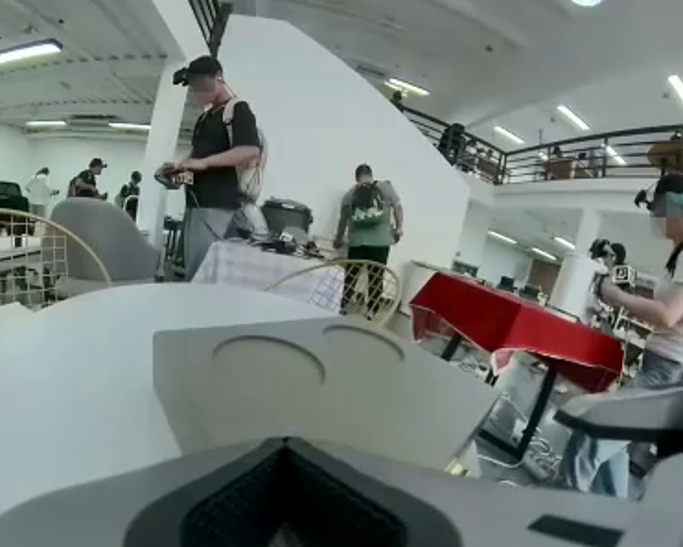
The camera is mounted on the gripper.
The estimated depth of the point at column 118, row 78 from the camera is 9 feet.
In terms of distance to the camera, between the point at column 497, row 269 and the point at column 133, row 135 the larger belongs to the point at column 497, row 269.
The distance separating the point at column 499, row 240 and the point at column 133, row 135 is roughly 30 feet.
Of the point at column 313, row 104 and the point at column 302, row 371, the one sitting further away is the point at column 313, row 104.
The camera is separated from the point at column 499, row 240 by 25 feet.
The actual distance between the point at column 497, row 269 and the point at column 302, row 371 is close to 29 feet.
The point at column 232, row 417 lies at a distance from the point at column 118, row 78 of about 16 feet.
